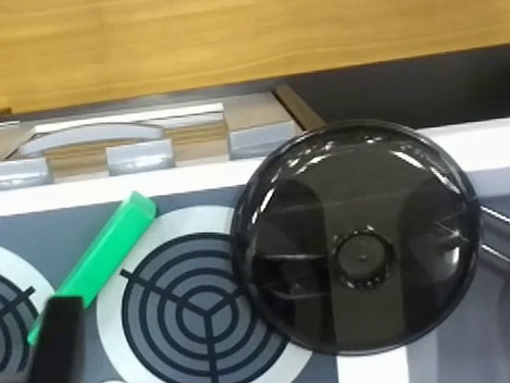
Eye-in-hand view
Along the camera's left-right direction, which way would the black lid have to move to get farther from the burner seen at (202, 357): right or left?
A. right B. left
A
If the burner drifted to the right in the image, would it gain clearance from the black lid?
A. yes B. no
B
